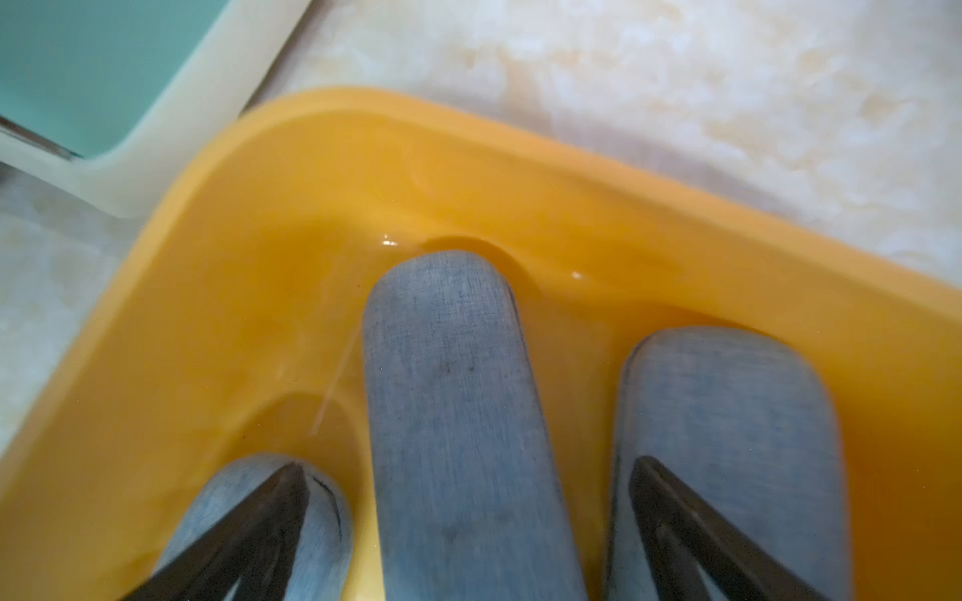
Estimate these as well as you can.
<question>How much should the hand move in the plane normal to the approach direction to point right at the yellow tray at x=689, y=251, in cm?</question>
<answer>right by 6.8 cm, up by 5.1 cm</answer>
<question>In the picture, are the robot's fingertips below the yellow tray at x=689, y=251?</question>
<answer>yes</answer>
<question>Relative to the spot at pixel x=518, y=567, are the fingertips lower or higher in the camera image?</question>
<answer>higher</answer>
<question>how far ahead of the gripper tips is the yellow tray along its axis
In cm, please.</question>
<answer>3.9 cm</answer>
